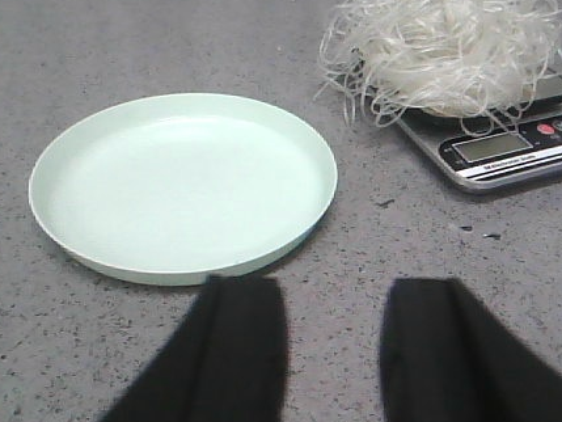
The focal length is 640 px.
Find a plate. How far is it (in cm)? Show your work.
Location: (173, 188)
Edges: (29, 189), (334, 189)
Size in the image = 334 - 29 = 305 px
True size ≈ 17.8 cm
Depth = focal length · true size / size in the image = 640 · 17.8 / 305 = 37.4 cm
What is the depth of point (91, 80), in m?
0.522
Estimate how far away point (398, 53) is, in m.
0.440
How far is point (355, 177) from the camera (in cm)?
43.8
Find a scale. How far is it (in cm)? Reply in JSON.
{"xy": [557, 138], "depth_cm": 45.7}
